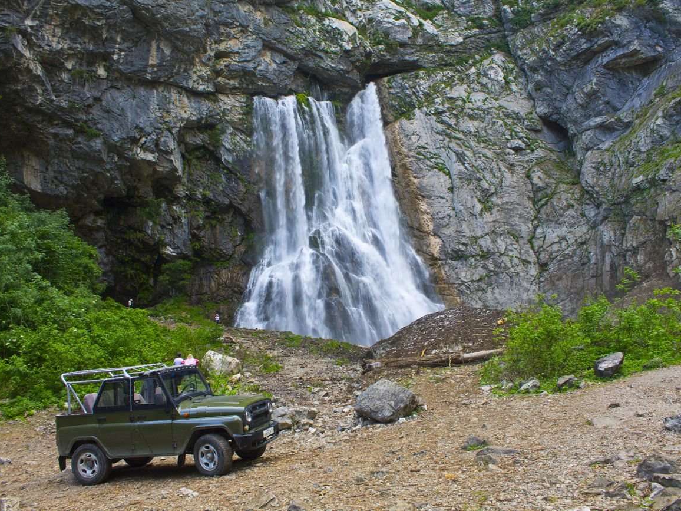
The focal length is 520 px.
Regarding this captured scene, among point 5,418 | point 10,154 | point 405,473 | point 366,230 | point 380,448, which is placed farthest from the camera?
point 366,230

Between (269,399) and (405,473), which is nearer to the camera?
(405,473)

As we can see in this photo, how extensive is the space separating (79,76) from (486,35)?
26061 millimetres

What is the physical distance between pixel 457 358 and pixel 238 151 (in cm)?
2021

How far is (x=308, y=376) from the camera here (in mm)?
14402

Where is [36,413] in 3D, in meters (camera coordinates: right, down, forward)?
(-6.42, 3.33, 11.02)

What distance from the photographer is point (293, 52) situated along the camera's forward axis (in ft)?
104

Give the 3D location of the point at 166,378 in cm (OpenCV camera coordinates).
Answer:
(-253, 179, 759)

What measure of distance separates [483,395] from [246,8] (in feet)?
90.7

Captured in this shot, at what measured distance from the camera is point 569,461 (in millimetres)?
5487

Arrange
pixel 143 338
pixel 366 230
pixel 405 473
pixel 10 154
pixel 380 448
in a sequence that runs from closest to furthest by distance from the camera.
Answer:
pixel 405 473
pixel 380 448
pixel 143 338
pixel 10 154
pixel 366 230

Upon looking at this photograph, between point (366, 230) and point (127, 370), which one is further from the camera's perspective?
point (366, 230)

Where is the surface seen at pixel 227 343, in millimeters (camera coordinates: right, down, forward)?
(-4008, 3119, 18575)

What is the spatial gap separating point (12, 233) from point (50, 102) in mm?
11141

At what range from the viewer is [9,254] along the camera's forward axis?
13.8 metres

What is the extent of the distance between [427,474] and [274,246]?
80.2ft

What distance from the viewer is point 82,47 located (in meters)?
23.9

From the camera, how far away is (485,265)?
3015 centimetres

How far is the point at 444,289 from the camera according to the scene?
29496 millimetres

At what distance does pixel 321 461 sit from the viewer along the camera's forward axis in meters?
7.11

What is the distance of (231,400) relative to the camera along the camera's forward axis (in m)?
7.47

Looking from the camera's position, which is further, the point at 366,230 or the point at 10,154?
the point at 366,230

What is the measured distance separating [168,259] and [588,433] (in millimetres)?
25734
